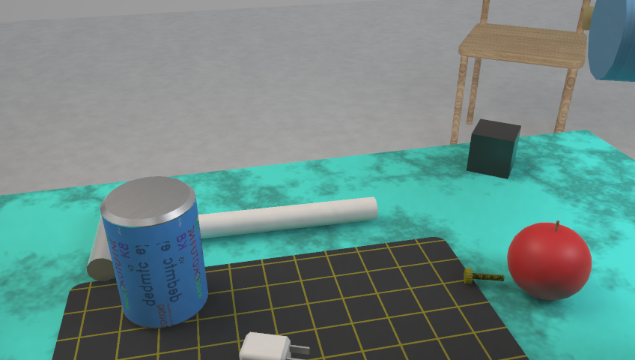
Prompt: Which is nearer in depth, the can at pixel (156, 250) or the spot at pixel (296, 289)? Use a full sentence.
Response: The nearer to the camera, of the can at pixel (156, 250) and the spot at pixel (296, 289), is the can at pixel (156, 250).

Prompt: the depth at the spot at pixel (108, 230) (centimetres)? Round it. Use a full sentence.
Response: The spot at pixel (108, 230) sits 44 cm from the camera.

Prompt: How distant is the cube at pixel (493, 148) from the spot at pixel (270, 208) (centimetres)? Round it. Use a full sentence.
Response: Between the spot at pixel (270, 208) and the cube at pixel (493, 148), the distance is 29 cm.

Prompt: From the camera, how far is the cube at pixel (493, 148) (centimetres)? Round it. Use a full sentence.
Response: The distance between the lens and the cube at pixel (493, 148) is 69 cm.

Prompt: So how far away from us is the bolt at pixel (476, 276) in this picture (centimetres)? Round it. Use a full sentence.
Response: The camera is separated from the bolt at pixel (476, 276) by 52 cm.

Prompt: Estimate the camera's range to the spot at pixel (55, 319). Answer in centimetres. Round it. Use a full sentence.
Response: Along the camera's viewing axis, the spot at pixel (55, 319) is 49 cm out.

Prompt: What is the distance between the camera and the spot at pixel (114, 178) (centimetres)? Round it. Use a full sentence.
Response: From where the picture was taken, the spot at pixel (114, 178) is about 218 cm away.

